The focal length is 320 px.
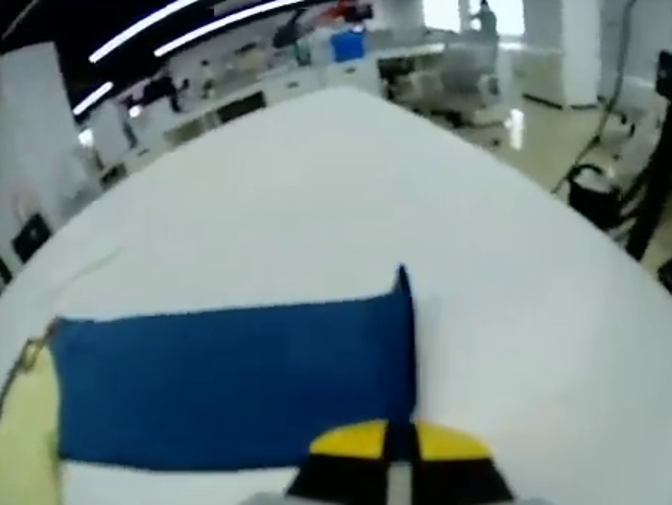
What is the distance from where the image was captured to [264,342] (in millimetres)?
176

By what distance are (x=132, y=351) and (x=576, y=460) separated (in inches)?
11.44

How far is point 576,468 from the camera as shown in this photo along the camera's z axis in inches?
2.89

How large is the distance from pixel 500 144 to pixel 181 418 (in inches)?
99.47

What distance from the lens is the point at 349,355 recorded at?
0.503 ft

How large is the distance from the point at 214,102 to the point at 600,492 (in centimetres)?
272.8

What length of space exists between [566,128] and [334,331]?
3.151 metres

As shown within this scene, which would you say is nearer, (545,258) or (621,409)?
(621,409)

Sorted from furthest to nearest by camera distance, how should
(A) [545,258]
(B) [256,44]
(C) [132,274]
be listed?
(B) [256,44]
(C) [132,274]
(A) [545,258]

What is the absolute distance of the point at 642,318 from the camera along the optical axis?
4.21 inches

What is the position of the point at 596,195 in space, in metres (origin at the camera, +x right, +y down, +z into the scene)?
(1.003, -0.255, 0.910)

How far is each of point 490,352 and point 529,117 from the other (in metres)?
3.287

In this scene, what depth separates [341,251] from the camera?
0.224m

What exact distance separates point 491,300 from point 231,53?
668.7 centimetres

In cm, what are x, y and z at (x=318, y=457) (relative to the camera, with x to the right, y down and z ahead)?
(-0.7, 5.5, 7.2)

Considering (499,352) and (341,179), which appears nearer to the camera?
(499,352)

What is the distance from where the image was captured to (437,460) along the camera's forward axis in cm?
7.4

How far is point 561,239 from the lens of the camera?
6.77 inches

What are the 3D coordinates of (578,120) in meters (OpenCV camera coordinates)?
(2.390, -1.454, 2.314)

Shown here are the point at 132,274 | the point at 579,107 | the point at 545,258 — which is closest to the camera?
the point at 545,258

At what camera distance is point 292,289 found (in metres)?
0.207

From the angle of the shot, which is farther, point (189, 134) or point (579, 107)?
point (579, 107)

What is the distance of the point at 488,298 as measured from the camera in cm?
15.5
